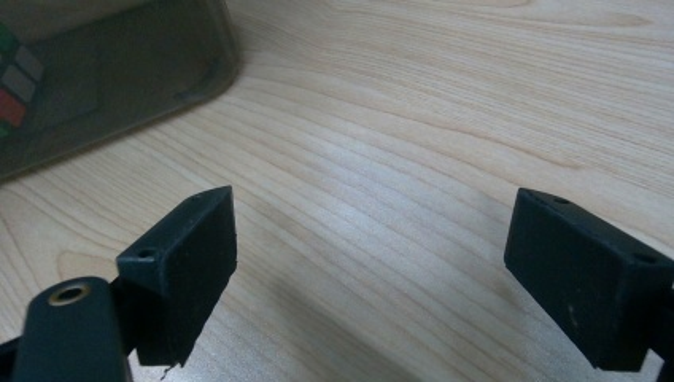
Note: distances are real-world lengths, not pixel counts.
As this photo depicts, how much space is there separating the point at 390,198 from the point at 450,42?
0.093 metres

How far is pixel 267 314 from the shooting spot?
0.358 feet

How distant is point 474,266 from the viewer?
108 millimetres

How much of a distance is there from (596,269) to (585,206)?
6.0 cm

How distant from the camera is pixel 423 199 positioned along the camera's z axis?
0.123 meters

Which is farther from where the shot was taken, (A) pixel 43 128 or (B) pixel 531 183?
(A) pixel 43 128

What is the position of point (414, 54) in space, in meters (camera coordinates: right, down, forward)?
(0.037, -0.065, 0.165)

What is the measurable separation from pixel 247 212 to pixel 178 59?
0.352 feet

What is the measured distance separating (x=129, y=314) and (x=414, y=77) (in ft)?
0.461

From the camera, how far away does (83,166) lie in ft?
0.511

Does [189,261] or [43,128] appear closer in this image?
[189,261]

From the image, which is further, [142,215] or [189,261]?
[142,215]

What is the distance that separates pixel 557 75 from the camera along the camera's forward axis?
146mm

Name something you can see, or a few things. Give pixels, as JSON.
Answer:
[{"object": "box wall", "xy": [120, 64]}, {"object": "coloured puzzle cube", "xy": [16, 88]}]

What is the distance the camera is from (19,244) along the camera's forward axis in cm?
13.7

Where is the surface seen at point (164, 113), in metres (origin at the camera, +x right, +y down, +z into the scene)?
(-0.083, -0.037, 0.167)

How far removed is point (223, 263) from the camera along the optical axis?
85 mm

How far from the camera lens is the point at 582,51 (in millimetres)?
151
